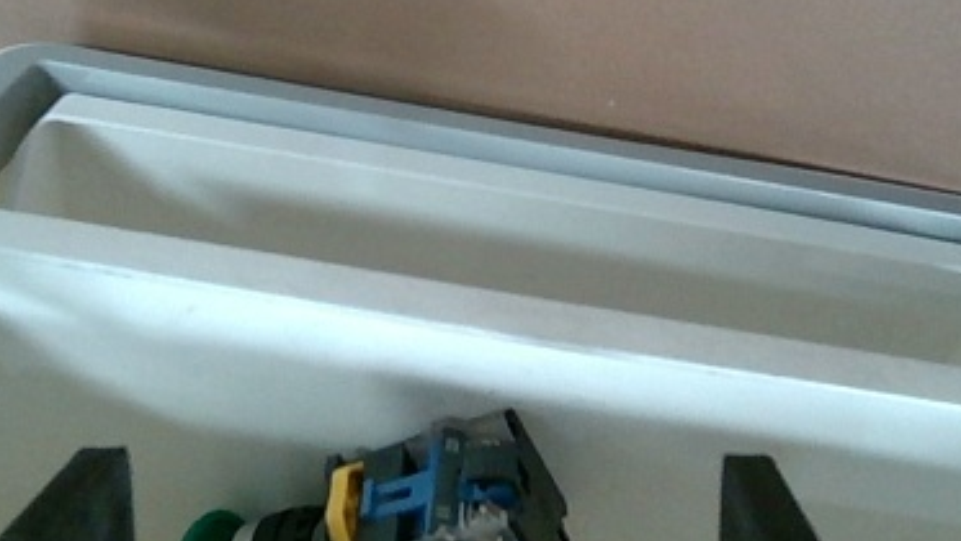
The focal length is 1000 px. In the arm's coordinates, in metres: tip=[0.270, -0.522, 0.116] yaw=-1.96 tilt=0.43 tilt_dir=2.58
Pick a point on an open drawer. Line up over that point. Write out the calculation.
Open drawer: pixel (508, 179)
Spot straight below the gripper: (449, 362)
Error right in the image ≈ 0.008 m
Error up in the image ≈ -0.001 m
Image right, in the arm's axes = (cos(yaw), sin(yaw)) = (cos(-1.96), sin(-1.96)) = (-0.379, -0.925)
Image up, in the arm's axes = (-sin(yaw), cos(yaw)) = (0.925, -0.379)
Move = error right × image right + error up × image up = 0.008 × (-0.379, -0.925) + (-0.001) × (0.925, -0.379) = (-0.004, -0.007) m
Target = tip + move = (0.270, -0.522) + (-0.004, -0.007) = (0.266, -0.529) m
Distance to move = √((-0.004)² + (-0.007)²) = 0.008 m
Already lined up (within 0.02 m)? 0.008 < 0.02, so yes
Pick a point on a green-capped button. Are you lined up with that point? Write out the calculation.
Green-capped button: pixel (428, 529)
Spot straight below the gripper: (449, 362)
Error right in the image ≈ -0.003 m
Error up in the image ≈ -0.025 m
Image right, in the arm's axes = (cos(yaw), sin(yaw)) = (cos(-1.96), sin(-1.96)) = (-0.379, -0.925)
Image up, in the arm's axes = (-sin(yaw), cos(yaw)) = (0.925, -0.379)
Move = error right × image right + error up × image up = -0.003 × (-0.379, -0.925) + (-0.025) × (0.925, -0.379) = (-0.022, 0.012) m
Target = tip + move = (0.270, -0.522) + (-0.022, 0.012) = (0.248, -0.510) m
Distance to move = √((-0.022)² + 0.012²) = 0.025 m
Lined up (within 0.02 m)? 0.025 ≥ 0.02, so no
